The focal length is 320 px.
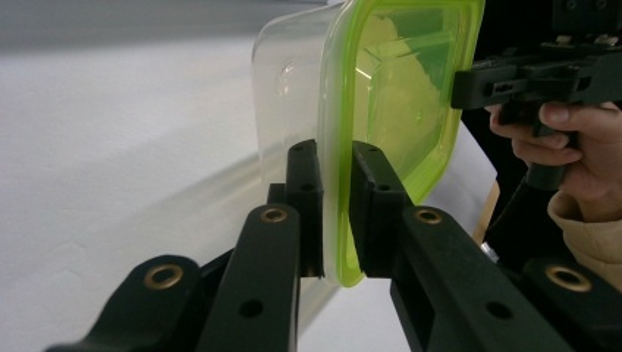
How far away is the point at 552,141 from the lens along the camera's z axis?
23.7cm

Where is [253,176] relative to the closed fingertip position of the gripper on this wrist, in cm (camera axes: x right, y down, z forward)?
(-4.0, 0.5, 8.7)

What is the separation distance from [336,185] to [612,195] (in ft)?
0.945

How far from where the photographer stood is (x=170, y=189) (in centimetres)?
16.0

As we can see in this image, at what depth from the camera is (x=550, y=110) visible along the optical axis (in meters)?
0.212

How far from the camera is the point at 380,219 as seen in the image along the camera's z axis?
0.272 feet

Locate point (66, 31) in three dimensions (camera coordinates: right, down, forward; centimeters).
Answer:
(-12.7, -7.6, 16.5)

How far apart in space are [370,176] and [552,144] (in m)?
0.226

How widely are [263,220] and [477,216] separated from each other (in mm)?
353

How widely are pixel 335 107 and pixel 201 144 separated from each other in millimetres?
112

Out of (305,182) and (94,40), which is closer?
(305,182)

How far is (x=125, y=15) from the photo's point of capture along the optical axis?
0.191 meters

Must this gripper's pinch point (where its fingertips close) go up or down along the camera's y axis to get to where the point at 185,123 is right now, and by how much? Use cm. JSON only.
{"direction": "up", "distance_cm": 2.6}

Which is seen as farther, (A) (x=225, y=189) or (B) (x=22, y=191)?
(A) (x=225, y=189)

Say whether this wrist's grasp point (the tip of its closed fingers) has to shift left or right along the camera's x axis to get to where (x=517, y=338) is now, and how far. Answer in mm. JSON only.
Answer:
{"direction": "right", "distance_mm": 25}

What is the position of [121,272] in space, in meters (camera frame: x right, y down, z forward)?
(-0.079, 0.040, 0.131)

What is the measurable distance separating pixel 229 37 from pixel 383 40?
0.133 meters

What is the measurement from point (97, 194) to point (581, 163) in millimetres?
338

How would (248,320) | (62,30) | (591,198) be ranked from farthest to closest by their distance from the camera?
(591,198) > (62,30) > (248,320)

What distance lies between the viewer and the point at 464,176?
386 mm

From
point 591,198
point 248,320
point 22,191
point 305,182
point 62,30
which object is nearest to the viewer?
point 248,320

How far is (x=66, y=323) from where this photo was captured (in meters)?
0.114

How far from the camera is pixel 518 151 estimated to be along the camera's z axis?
0.265 meters

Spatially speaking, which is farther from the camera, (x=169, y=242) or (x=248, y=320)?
(x=169, y=242)

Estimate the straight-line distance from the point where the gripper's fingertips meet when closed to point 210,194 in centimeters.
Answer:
8.9

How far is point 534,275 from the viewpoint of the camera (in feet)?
0.195

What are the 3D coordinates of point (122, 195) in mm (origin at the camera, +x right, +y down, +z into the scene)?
(-86, 9, 145)
